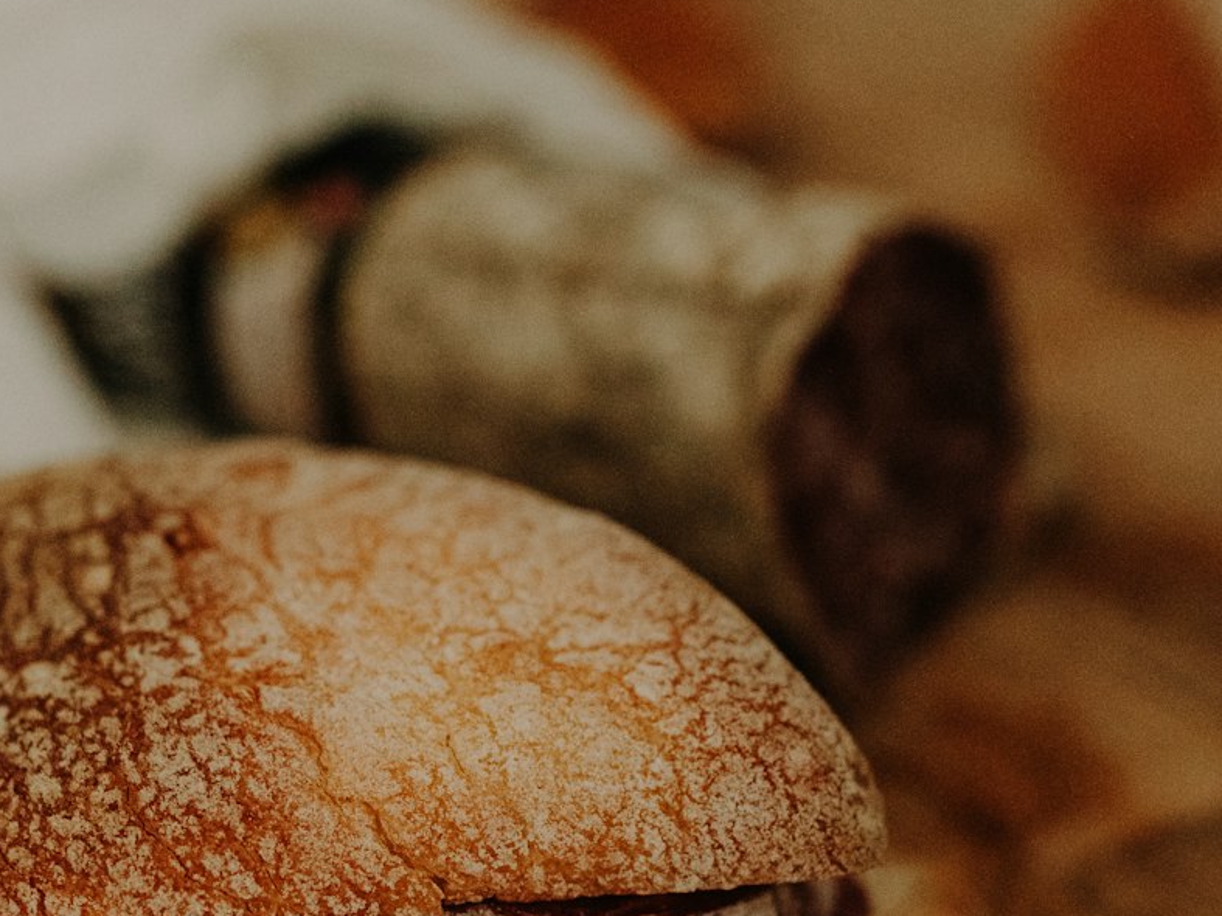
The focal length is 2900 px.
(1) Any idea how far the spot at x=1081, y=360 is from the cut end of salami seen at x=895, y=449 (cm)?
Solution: Approx. 9 centimeters.
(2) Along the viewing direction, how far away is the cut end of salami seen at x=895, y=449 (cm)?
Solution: Approx. 37 centimeters.
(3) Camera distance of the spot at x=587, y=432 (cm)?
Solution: Approx. 37 centimeters.
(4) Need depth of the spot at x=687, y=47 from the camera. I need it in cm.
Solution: Approx. 55 centimeters.
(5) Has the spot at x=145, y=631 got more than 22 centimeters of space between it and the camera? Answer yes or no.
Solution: Yes.
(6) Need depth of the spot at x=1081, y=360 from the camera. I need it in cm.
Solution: Approx. 45 centimeters.
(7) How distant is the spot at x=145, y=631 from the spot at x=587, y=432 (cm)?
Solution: Approx. 9 centimeters.
